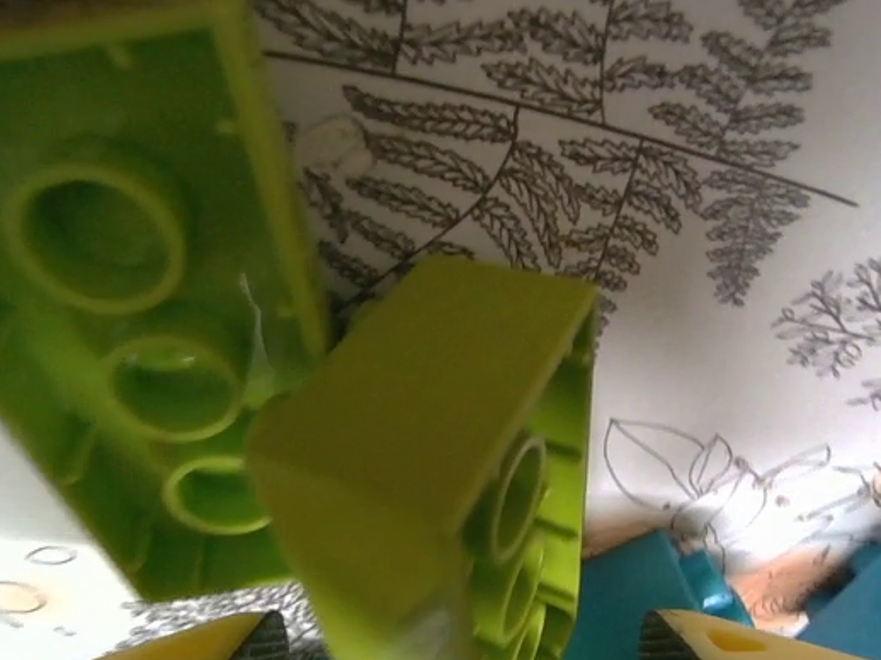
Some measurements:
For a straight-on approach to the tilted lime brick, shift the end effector 0 cm to the left and 5 cm up.
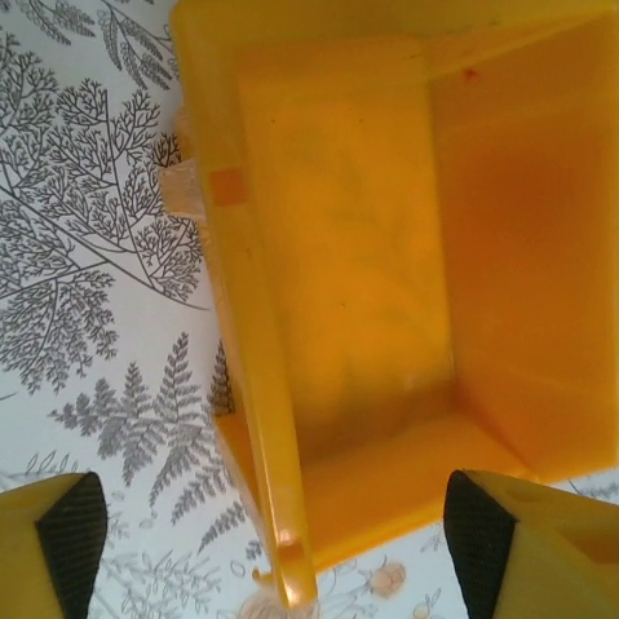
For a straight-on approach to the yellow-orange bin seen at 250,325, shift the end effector 1 cm to the left and 2 cm up.
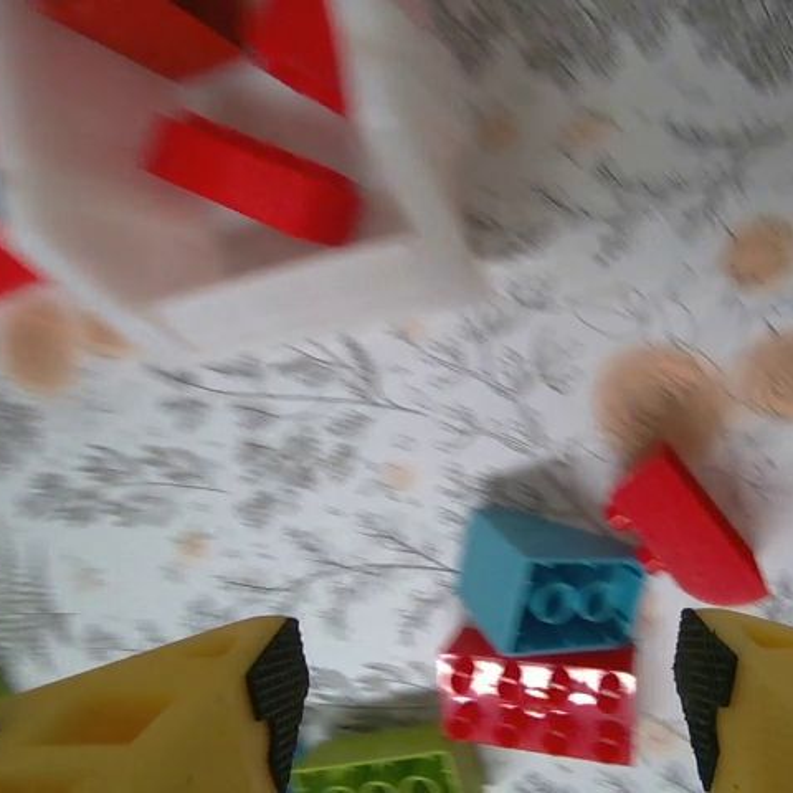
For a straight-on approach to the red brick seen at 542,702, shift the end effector 2 cm to the right and 10 cm down.
